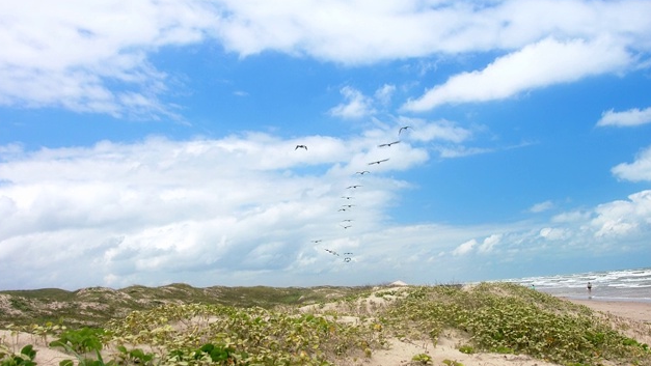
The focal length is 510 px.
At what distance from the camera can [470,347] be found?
1468 centimetres

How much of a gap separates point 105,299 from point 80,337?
38.3 meters

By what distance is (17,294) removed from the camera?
142ft

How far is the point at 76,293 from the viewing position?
1890 inches

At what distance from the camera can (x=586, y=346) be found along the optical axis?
16.6 meters

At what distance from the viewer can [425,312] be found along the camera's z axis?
18.2m

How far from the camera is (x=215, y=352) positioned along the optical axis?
9.83 meters

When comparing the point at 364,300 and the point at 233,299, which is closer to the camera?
the point at 364,300

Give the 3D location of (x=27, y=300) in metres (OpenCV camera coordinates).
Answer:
(-23.63, 9.32, 40.20)

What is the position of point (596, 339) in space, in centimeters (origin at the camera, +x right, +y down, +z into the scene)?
(925, 536, 1741)

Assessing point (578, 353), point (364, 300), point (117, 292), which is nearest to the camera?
point (578, 353)

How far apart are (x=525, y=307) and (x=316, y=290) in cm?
5021

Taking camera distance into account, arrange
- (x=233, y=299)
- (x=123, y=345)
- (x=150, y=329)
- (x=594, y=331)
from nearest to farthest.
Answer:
1. (x=123, y=345)
2. (x=150, y=329)
3. (x=594, y=331)
4. (x=233, y=299)

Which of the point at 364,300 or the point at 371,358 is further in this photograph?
the point at 364,300

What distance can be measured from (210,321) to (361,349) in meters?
4.25

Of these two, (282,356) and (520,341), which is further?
(520,341)

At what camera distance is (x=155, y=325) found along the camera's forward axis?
42.8 ft

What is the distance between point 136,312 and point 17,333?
4.53 m

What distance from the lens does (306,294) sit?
6050cm

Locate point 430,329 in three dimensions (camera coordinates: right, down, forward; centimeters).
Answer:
(336, 470, 1633)

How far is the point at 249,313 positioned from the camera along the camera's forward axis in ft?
45.7

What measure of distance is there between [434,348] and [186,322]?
7.00 meters

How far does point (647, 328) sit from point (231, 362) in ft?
85.4
